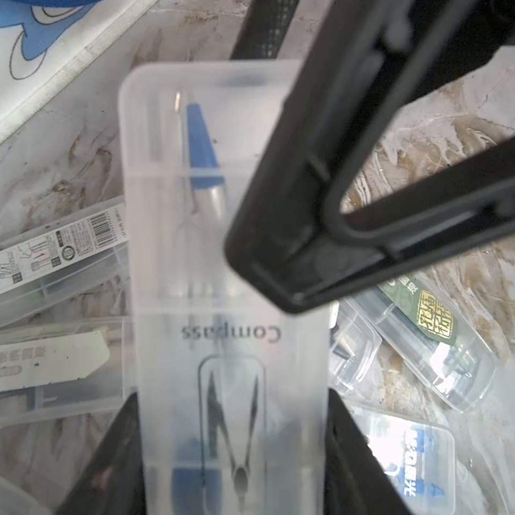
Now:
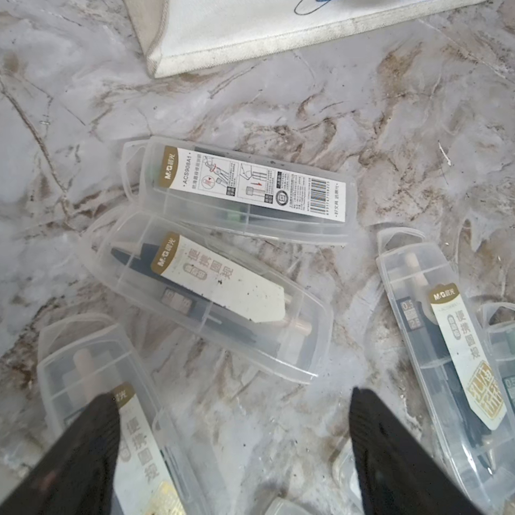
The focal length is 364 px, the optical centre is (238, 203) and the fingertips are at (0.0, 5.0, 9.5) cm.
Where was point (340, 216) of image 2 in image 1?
[128, 234]
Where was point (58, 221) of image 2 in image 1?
out of view
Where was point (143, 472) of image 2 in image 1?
out of view
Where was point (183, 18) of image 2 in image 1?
out of view
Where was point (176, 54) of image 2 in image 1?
out of view
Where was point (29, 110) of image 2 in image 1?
out of view
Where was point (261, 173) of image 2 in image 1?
[40, 243]
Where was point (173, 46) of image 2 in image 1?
out of view
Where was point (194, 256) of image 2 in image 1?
[2, 358]
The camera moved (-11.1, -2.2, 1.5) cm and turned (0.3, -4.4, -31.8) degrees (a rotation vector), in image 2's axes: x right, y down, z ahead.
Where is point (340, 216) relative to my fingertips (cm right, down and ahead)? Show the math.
In image 1: (128, 234)
Lens distortion: small
Without the rotation = (128, 234) rotated by (-0.3, 4.4, 31.8) degrees = (156, 181)
Parallax in x = 156 - 340 = -184 px
Pixels from centre = 156 - 238 = -82 px
Depth = (focal length * move right - pixels from centre * move ahead) / parallax = (364 * (-11.1) - (-82) * 1.5) / (-184) = (-4040.4 - (-123)) / (-184) = -3917.4 / (-184) = 21.3 cm
Right of the camera = (x - centre x) * depth / focal length = (340 - 238) * 21.3 / 364 = 6.0 cm
Down from the camera = (y - centre y) * depth / focal length = (216 - 203) * 21.3 / 364 = 0.8 cm
Offset = (right, down, depth) - fingertips = (6.0, 0.8, 21.3) - (0.0, 5.0, 9.5) = (6.0, -4.2, 11.8) cm
If I closed now, would that point be between the fingertips? no
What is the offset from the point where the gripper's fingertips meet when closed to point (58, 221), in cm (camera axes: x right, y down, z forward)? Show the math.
In image 1: out of view, so can't triangulate
Estimated depth ≈ 20.1 cm
Right of the camera = (x - centre x) * depth / focal length = (58 - 238) * 20.1 / 364 = -9.9 cm
Down from the camera = (y - centre y) * depth / focal length = (221 - 203) * 20.1 / 364 = 1.0 cm
Offset = (right, down, depth) - fingertips = (-9.9, 1.0, 20.1) - (0.0, 5.0, 9.5) = (-9.9, -4.0, 10.6) cm
If I closed now, would that point be between the fingertips? no
